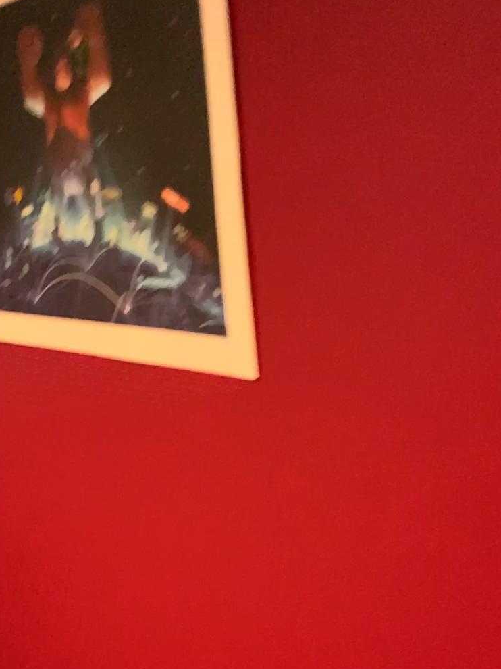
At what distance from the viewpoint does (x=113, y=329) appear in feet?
2.39

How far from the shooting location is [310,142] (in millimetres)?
551

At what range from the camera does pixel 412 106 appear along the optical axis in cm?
50

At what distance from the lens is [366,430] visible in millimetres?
555

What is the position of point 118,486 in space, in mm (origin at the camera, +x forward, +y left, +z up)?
(762, 93, -107)

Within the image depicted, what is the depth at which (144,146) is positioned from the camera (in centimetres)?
67

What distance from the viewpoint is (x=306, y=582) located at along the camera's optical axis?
0.61 metres

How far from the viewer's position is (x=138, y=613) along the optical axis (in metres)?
0.76

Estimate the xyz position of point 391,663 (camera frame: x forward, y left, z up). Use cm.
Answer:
(57, -7, -17)

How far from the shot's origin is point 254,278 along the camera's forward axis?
0.60m

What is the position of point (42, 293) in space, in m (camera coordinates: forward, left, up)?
(0.80, 0.16, 0.03)

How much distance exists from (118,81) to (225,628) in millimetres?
351

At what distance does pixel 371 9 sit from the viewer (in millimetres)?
506
